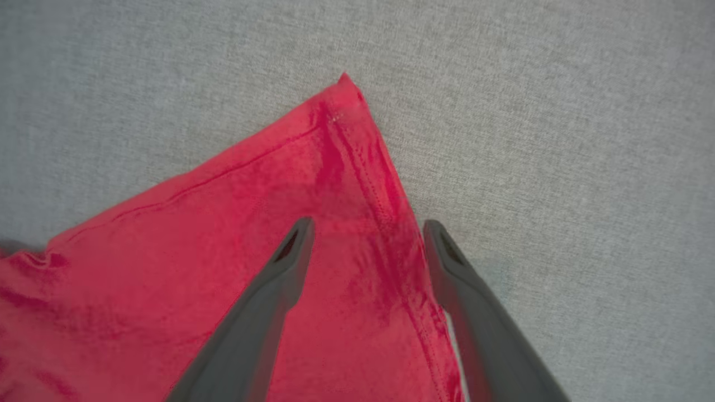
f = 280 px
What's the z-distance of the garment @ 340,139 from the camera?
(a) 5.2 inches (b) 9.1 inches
a
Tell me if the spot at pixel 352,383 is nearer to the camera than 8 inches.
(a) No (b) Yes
b
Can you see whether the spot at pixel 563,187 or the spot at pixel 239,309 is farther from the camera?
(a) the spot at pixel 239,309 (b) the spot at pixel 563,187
b
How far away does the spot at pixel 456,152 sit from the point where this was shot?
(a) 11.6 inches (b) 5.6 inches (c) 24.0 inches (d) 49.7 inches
b
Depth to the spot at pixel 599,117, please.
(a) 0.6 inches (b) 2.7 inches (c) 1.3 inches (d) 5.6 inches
d
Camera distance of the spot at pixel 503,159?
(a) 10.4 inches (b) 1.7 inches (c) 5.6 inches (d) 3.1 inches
c
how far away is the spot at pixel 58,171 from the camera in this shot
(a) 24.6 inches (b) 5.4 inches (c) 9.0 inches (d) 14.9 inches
b
